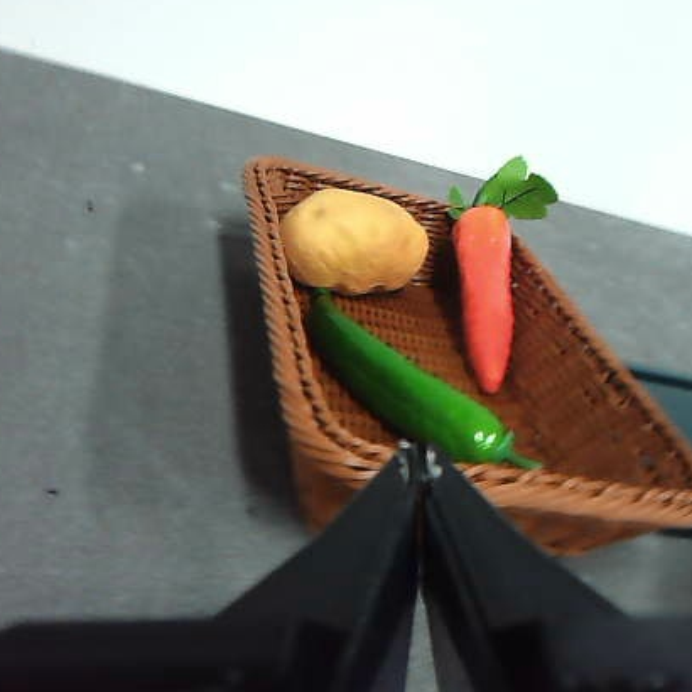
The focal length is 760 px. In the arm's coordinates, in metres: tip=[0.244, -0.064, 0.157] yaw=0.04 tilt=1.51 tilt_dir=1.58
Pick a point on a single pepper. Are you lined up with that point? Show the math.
Single pepper: at (405, 392)
Spot straight below the gripper: below the picture
Offset right in the picture ≈ 0.032 m
Offset up in the picture ≈ 0.199 m
Picture right, in the arm's axes = (cos(yaw), sin(yaw)) = (cos(0.04), sin(0.04)) = (0.999, 0.040)
Picture up, in the arm's axes = (-sin(yaw), cos(yaw)) = (-0.040, 0.999)
Move = offset right × picture right + offset up × picture up = 0.032 × (0.999, 0.040) + 0.199 × (-0.040, 0.999) = (0.024, 0.200) m
Target = tip + move = (0.244, -0.064) + (0.024, 0.200) = (0.268, 0.136) m
Distance to move = √(0.024² + 0.200²) = 0.201 m
Lined up (within 0.02 m)? 0.201 ≥ 0.02, so no
